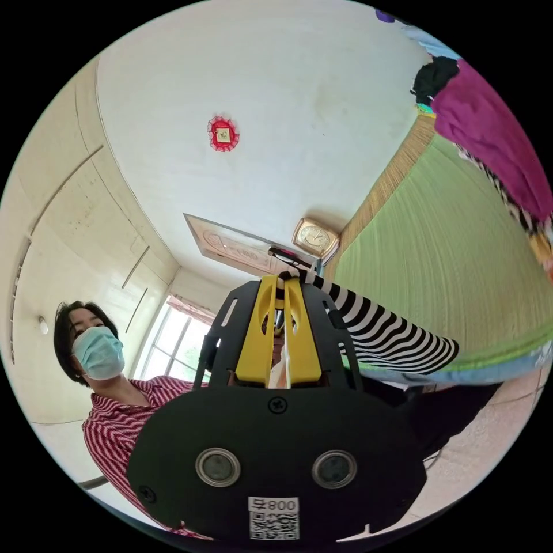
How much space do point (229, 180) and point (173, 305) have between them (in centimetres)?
383.1

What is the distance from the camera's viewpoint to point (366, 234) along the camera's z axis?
3.273 ft

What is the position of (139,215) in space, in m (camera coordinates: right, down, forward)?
(-2.650, -1.253, 2.252)

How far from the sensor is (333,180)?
3.697ft

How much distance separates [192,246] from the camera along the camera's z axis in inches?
117.45

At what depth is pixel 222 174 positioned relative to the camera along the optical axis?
1409 millimetres

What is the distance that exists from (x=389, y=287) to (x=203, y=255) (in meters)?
3.346

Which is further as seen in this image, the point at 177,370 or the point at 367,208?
the point at 177,370

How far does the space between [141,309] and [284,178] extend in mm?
4261

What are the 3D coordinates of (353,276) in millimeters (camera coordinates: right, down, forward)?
(510, -27, 1018)

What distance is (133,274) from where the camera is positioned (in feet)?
8.665

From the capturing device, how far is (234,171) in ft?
4.413

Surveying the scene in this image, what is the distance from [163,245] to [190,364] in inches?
125.40

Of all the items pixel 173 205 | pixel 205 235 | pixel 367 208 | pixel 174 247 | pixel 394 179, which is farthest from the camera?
pixel 174 247

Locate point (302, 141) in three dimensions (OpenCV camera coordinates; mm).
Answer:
(188, -1036, 934)

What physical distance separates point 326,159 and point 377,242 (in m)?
0.749

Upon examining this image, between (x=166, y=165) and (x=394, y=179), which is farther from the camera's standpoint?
(x=166, y=165)

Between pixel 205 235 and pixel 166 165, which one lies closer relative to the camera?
pixel 166 165

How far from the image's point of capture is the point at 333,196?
49.60 inches

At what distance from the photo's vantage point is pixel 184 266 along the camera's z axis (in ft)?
13.934

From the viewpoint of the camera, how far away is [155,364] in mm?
3461

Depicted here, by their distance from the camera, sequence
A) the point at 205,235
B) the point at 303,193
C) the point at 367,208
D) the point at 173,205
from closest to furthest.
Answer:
the point at 367,208
the point at 303,193
the point at 173,205
the point at 205,235

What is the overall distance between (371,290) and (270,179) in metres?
1.265
